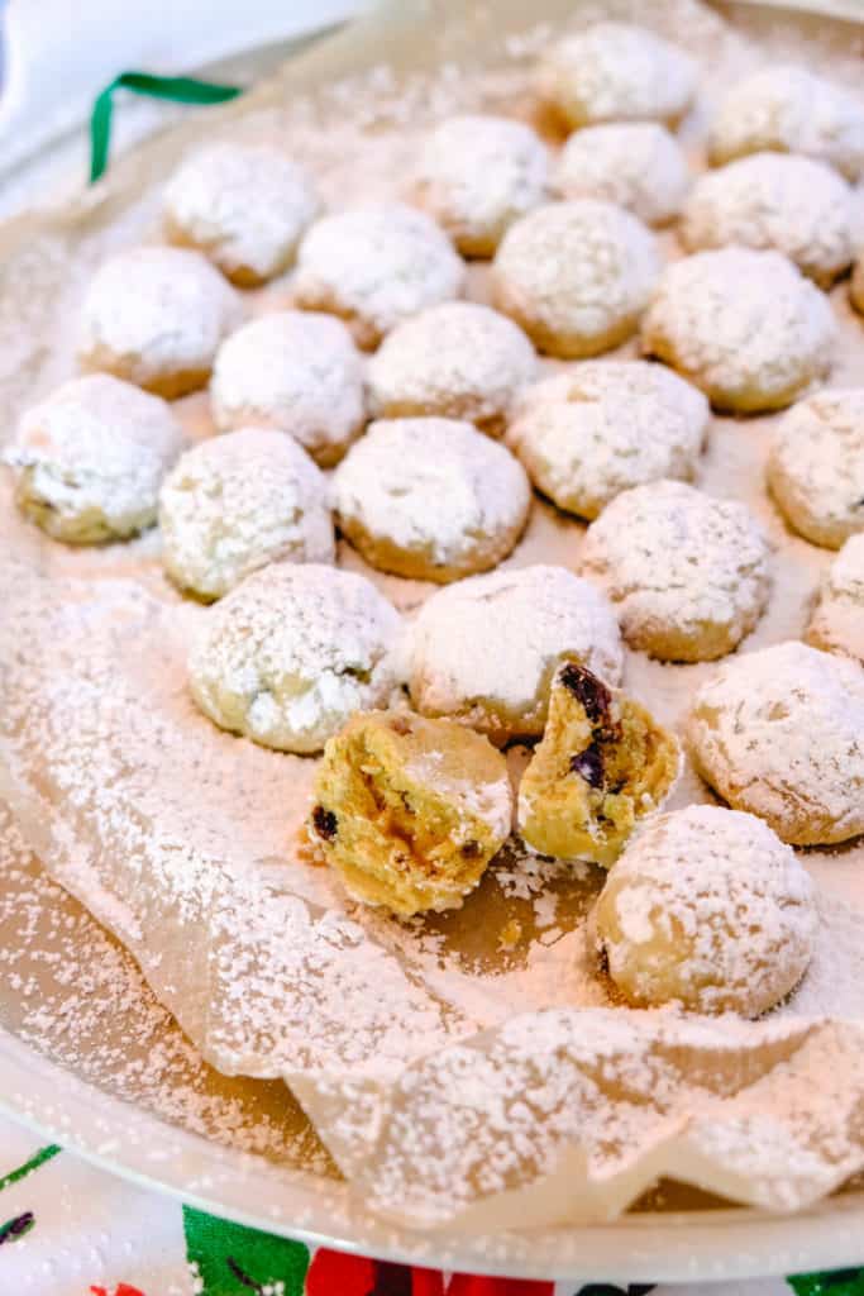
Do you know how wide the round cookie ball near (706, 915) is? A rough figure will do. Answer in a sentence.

The breadth of the round cookie ball near (706, 915) is about 0.04 m.

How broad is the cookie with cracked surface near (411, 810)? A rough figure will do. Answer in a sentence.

The width of the cookie with cracked surface near (411, 810) is 0.03 m.

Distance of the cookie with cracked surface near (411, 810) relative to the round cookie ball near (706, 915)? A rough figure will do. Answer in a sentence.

distance from the round cookie ball near (706, 915) to the cookie with cracked surface near (411, 810) is roughly 0.05 m

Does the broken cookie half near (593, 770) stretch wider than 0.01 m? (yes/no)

Yes.

